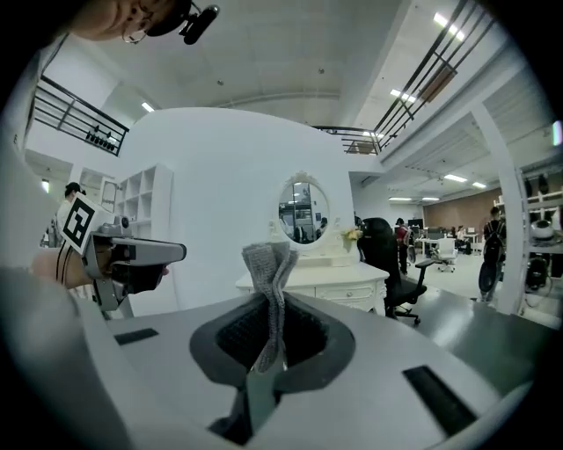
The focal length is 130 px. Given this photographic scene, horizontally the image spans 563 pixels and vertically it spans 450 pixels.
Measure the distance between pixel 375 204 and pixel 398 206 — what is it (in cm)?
135.1

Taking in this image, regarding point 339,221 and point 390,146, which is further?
point 390,146

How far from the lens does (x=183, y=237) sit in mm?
1244

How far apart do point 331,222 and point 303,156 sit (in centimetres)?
69.1

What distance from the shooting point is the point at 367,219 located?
1086mm

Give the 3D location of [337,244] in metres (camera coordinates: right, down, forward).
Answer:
(0.501, 0.156, 1.118)

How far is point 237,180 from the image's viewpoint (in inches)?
48.36

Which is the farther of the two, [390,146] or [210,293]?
[390,146]

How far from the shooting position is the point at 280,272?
0.325 feet

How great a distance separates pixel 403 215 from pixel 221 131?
5891mm

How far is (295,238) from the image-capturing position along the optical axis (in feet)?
3.872

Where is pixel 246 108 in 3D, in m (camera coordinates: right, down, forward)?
(-1.176, -4.126, 3.637)

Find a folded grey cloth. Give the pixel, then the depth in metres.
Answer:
[269, 273], 0.099 metres

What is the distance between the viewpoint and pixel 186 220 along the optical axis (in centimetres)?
125.0

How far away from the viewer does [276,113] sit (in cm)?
399.2

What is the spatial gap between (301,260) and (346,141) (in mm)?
3464

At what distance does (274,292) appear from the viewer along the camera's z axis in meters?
0.096

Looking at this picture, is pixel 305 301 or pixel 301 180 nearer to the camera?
pixel 305 301
